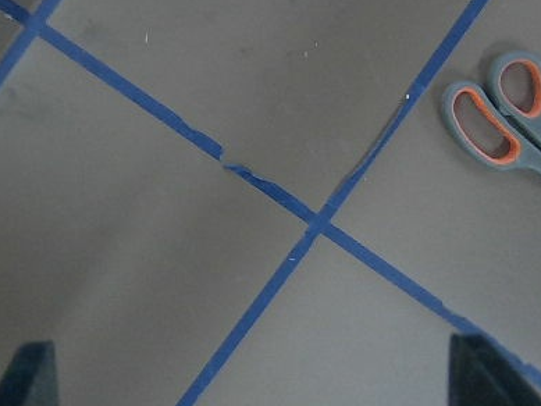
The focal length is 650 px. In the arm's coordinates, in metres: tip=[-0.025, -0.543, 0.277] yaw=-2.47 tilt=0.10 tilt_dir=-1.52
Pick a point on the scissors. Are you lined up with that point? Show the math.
Scissors: pixel (523, 141)
Where the gripper would land: (198, 192)
Offset right in the picture ≈ 0.224 m
Offset up in the picture ≈ 0.031 m
Picture right, in the arm's axes = (cos(yaw), sin(yaw)) = (cos(-2.47), sin(-2.47)) = (-0.783, -0.622)
Picture up, in the arm's axes = (-sin(yaw), cos(yaw)) = (0.622, -0.783)
Move = offset right · picture right + offset up · picture up = 0.224 · (-0.783, -0.622) + 0.031 · (0.622, -0.783) = (-0.156, -0.164) m
New position = tip + move = (-0.025, -0.543) + (-0.156, -0.164) = (-0.181, -0.707) m
Distance to move = √((-0.156)² + (-0.164)²) = 0.226 m
Lined up (within 0.02 m)? 0.226 ≥ 0.02, so no
